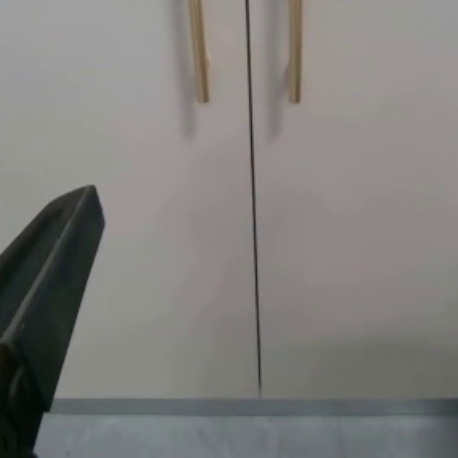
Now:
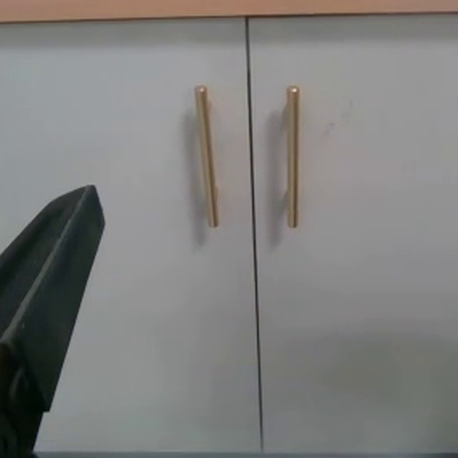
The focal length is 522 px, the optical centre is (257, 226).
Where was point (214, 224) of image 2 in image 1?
[204, 100]
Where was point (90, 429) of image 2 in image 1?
[72, 371]
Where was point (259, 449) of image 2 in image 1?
[257, 395]
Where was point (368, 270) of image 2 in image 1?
[380, 169]
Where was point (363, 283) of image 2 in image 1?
[374, 186]
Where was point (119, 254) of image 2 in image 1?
[99, 148]
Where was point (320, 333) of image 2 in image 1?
[325, 249]
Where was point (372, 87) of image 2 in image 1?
out of view
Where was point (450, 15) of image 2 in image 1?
out of view
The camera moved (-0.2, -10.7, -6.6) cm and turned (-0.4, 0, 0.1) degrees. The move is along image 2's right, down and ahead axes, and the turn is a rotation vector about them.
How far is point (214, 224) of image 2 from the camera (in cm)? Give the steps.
Match in image 1: (204, 100)
Lens distortion: small
Corrected for the turn = (204, 100) rotated by (0.4, 0, -0.1) degrees = (204, 96)
Parallax in y = 96 - 224 = -128 px
Pixels from centre = 96 - 226 = -130 px
Depth = (focal length * move down - pixels from centre * move ahead) / parallax = (522 * (-10.7) - (-130) * (-6.6)) / (-128) = (-5585.4 - 858) / (-128) = -6443.4 / (-128) = 50.3 cm
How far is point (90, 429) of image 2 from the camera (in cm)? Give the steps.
Match in image 1: (72, 371)
Lens distortion: small
Corrected for the turn = (72, 371) rotated by (0.4, 0, -0.1) degrees = (73, 367)
Parallax in y = 367 - 429 = -62 px
Pixels from centre = 367 - 226 = 141 px
Depth = (focal length * move down - pixels from centre * move ahead) / parallax = (522 * (-10.7) - 141 * (-6.6)) / (-62) = (-5585.4 - (-930.6)) / (-62) = -4654.8 / (-62) = 75.1 cm
